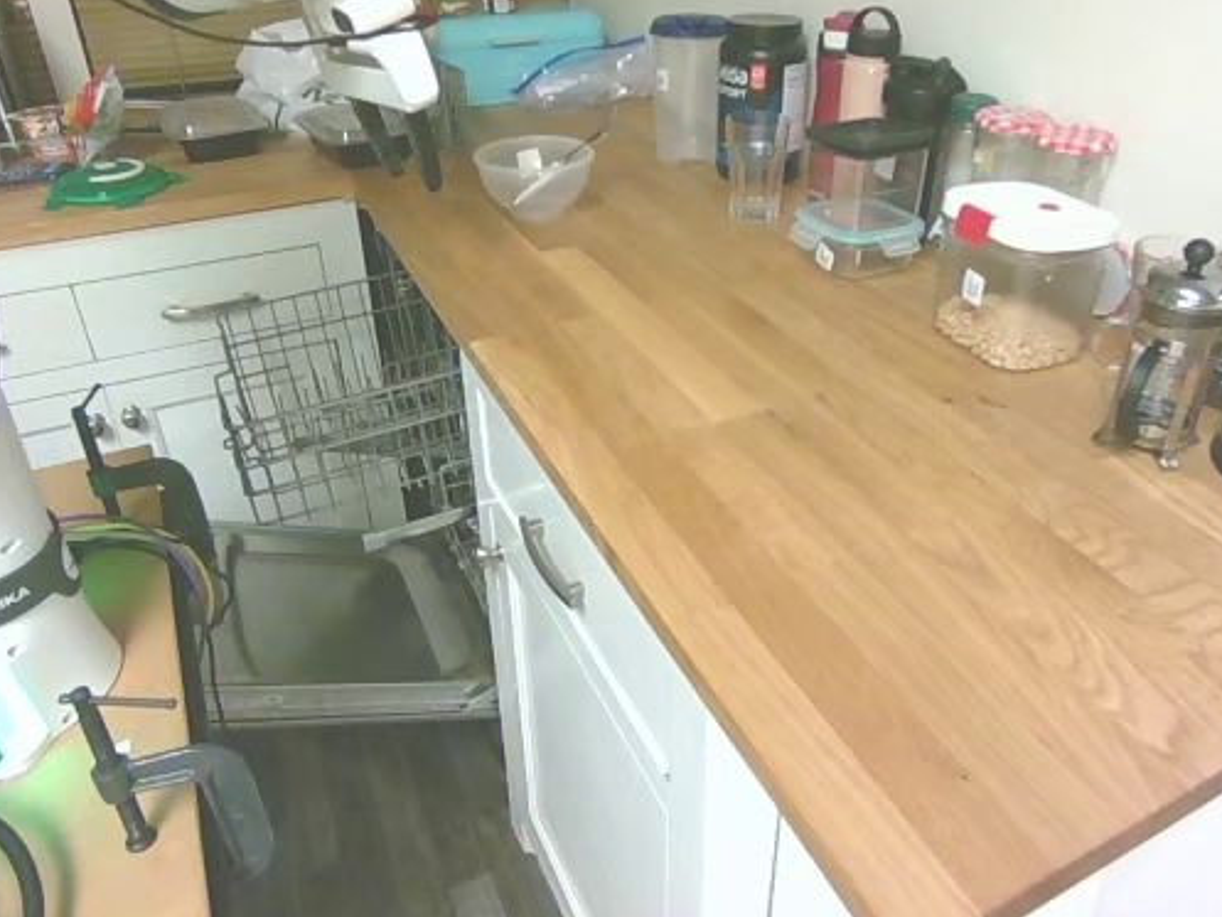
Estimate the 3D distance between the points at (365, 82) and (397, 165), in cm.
12.3
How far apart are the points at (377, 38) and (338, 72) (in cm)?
14.1
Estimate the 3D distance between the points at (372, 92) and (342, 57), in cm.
5.7
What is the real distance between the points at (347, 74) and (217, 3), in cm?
16.1
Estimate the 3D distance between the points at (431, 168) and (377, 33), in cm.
15.1
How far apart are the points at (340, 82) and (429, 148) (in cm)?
13.0
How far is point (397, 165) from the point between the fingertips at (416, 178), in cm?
4.0
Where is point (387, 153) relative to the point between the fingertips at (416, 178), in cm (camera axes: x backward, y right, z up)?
-1.1, -3.5, 2.9
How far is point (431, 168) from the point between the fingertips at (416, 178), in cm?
5.6
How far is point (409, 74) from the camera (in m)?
0.900
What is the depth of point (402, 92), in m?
0.901
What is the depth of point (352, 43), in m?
0.904
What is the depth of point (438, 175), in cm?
100.6
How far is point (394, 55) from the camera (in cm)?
88.8
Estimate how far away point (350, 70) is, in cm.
97.3
